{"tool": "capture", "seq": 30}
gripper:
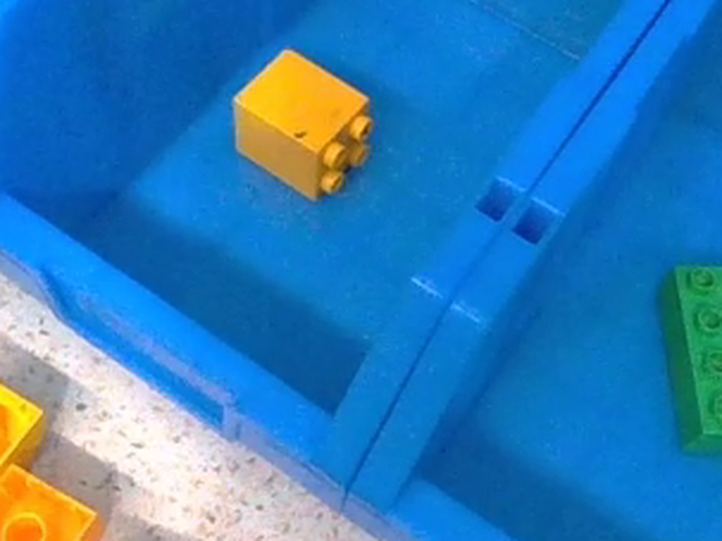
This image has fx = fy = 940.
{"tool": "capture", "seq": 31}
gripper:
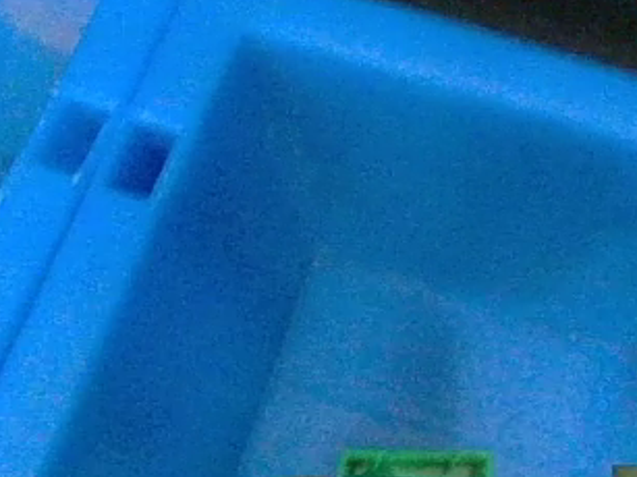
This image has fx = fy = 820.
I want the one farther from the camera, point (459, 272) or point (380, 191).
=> Point (459, 272)
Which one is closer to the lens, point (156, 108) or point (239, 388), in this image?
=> Point (156, 108)
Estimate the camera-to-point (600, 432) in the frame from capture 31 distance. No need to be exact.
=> ~8 in
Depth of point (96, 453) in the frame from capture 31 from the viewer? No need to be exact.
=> ~5 in
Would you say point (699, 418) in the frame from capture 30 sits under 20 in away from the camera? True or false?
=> True
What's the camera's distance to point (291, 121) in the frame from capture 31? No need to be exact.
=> ~6 in
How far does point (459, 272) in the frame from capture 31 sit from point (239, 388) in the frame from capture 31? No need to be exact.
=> ~2 in
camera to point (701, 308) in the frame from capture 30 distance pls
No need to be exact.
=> ~13 in
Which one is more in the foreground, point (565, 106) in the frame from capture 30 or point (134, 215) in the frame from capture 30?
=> Point (565, 106) in the frame from capture 30
